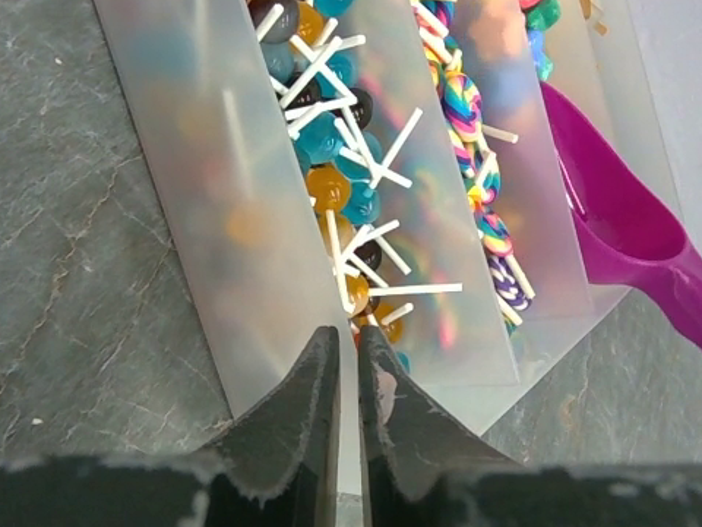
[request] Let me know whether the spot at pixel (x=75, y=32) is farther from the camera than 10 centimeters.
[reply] yes
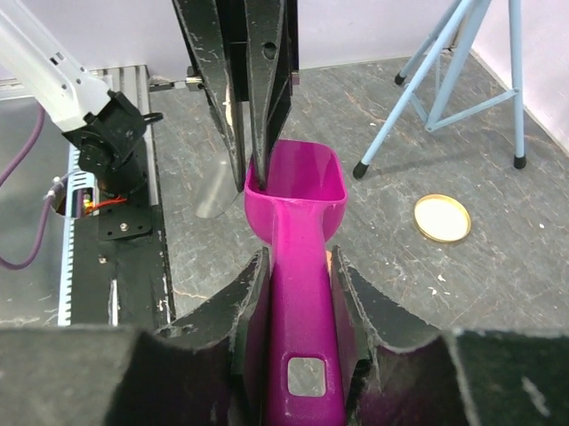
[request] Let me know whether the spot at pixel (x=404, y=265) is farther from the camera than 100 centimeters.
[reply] no
